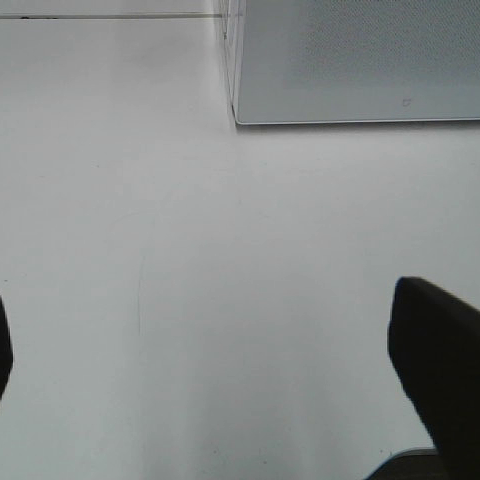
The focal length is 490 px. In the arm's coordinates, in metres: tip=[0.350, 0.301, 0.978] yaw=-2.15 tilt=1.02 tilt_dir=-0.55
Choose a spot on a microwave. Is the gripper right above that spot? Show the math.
Microwave: pixel (308, 60)
Where the gripper would land: below the picture
Error right in the picture ≈ 0.099 m
Error up in the picture ≈ 0.354 m
Picture right, in the arm's axes = (cos(yaw), sin(yaw)) = (cos(-2.15), sin(-2.15)) = (-0.547, -0.837)
Picture up, in the arm's axes = (-sin(yaw), cos(yaw)) = (0.837, -0.547)
Move = error right × picture right + error up × picture up = 0.099 × (-0.547, -0.837) + 0.354 × (0.837, -0.547) = (0.242, -0.277) m
New position = tip + move = (0.350, 0.301) + (0.242, -0.277) = (0.592, 0.024) m
Length of the move = √(0.242² + (-0.277)²) = 0.368 m
Lined up (within 0.02 m)? 0.368 ≥ 0.02, so no
